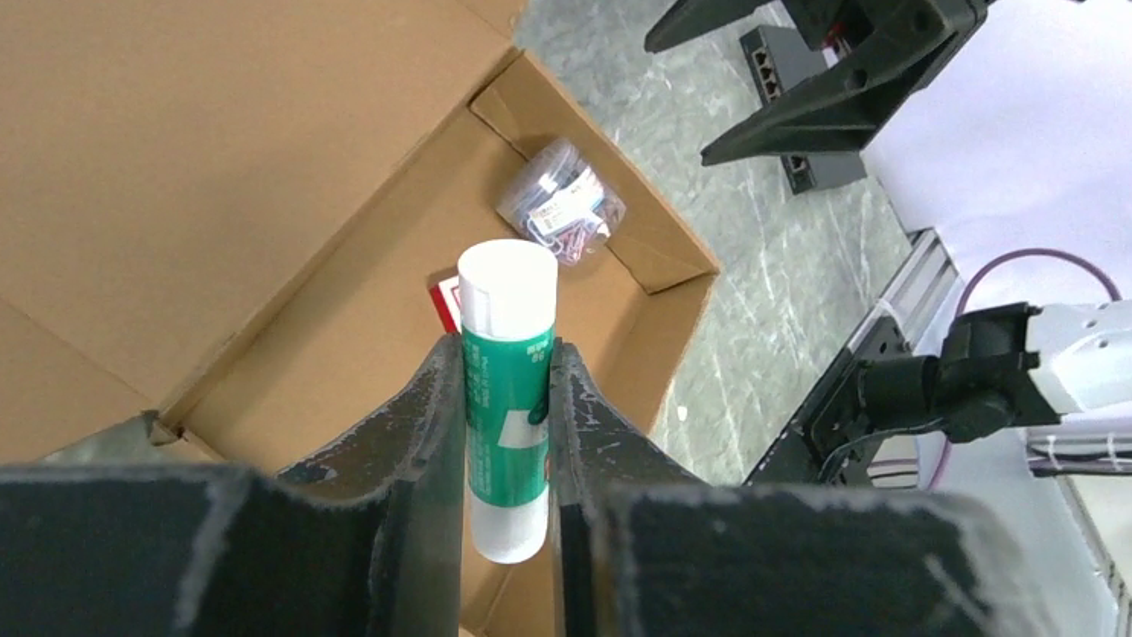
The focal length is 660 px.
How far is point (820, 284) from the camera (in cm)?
59.6
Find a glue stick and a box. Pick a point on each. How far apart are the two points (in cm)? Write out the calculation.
Glue stick: pixel (505, 267), depth ≈ 12.8 cm
Box: pixel (232, 110), depth ≈ 27.8 cm
Gap across the image ≈ 14.2 cm
Depth gap = 27.8 - 12.8 = 15.0 cm
Straight-line distance = √(gap across the image² + depth gap²) = √(14.2² + 15.0²) = 20.7 cm
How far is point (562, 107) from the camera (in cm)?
37.8
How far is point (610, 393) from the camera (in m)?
0.401
